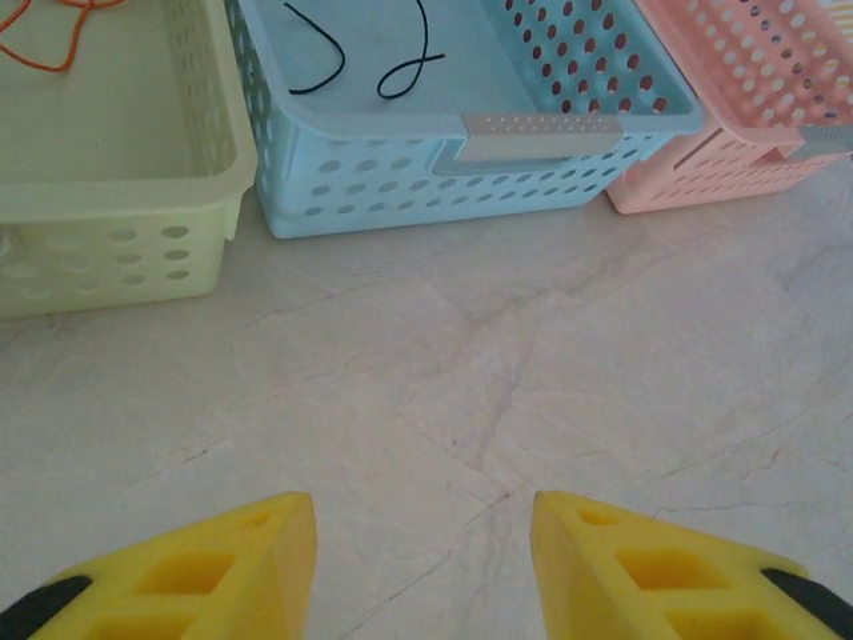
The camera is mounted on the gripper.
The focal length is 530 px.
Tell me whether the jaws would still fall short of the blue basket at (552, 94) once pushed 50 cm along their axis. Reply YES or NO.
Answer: NO.
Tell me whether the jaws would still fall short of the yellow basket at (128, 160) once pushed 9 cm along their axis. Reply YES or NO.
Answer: YES.
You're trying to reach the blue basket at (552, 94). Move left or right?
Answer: Right!
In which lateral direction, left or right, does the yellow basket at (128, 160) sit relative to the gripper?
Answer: My answer: left.
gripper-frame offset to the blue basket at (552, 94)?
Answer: The hand-frame displacement from the fingertips to the blue basket at (552, 94) is 8.3 cm right, 5.8 cm up and 28.6 cm forward.
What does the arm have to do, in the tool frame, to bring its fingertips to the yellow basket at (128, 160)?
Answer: Move the gripper 12.5 cm left, 3.7 cm up and 16.3 cm forward.
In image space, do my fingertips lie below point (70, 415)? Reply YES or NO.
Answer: YES.
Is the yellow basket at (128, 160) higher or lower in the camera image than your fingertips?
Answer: The yellow basket at (128, 160) is higher in the camera image.
